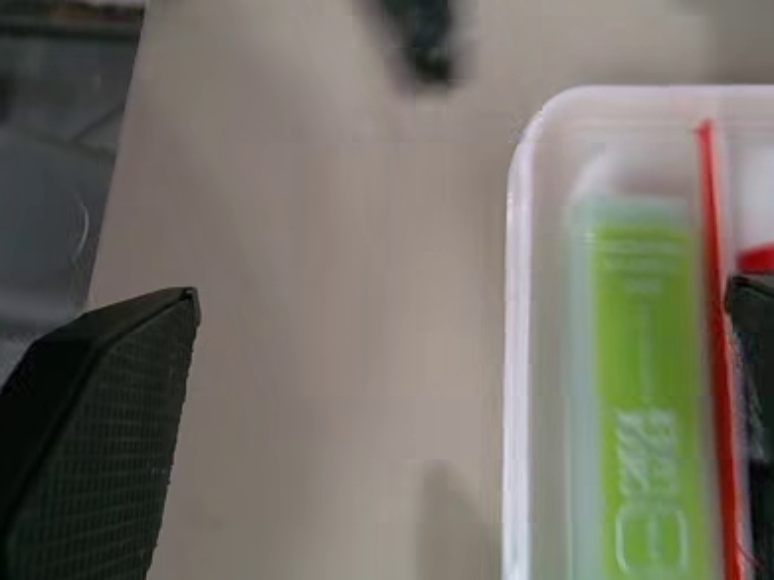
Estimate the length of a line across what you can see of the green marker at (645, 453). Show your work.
Actual size ≈ 2.4 cm
Opposite edges: (571, 455), (711, 453)
Size in pixels = √((711 - 571)² + (455 - 453)²) = 140 px
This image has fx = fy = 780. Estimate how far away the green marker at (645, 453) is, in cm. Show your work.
Depth = focal length · actual size / size in pixels = 780 · 2.4 / 140 = 13.4 cm
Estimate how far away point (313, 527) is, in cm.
15.7
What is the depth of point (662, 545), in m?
0.13
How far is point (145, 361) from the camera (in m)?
0.08
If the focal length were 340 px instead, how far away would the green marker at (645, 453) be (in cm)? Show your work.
Depth = focal length · actual size / size in pixels = 340 · 2.4 / 140 = 5.8 cm
